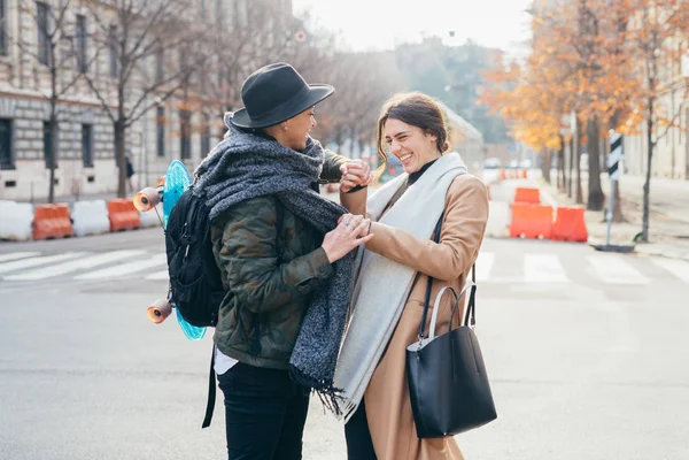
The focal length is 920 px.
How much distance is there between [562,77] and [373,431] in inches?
1000

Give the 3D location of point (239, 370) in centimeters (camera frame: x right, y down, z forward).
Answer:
(-34, 46, 299)

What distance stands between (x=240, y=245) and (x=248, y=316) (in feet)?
0.85

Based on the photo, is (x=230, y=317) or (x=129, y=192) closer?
(x=230, y=317)

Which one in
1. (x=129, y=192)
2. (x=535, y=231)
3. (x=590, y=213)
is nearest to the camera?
(x=535, y=231)

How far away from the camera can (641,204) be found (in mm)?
32344

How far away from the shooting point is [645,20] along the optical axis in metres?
20.6

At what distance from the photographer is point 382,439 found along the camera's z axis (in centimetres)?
314

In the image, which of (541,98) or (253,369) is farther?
(541,98)

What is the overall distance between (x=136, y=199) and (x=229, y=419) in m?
0.83

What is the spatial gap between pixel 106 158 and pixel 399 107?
38248mm

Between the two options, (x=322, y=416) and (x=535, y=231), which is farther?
(x=535, y=231)

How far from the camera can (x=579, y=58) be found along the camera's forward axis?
25125 millimetres

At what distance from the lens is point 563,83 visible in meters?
26.6

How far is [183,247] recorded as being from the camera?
296 cm

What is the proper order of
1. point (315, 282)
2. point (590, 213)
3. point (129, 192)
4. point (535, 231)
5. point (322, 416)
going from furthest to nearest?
1. point (129, 192)
2. point (590, 213)
3. point (535, 231)
4. point (322, 416)
5. point (315, 282)

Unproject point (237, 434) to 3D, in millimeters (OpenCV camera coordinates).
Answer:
(-350, 665, 3008)

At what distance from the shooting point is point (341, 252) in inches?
114

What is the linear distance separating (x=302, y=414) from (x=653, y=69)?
18.2m

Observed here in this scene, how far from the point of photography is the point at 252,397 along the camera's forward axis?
3.00m

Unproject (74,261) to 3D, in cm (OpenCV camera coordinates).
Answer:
(-437, 51, 1490)

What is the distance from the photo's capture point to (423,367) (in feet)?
9.89

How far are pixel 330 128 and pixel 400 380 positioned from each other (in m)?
52.0
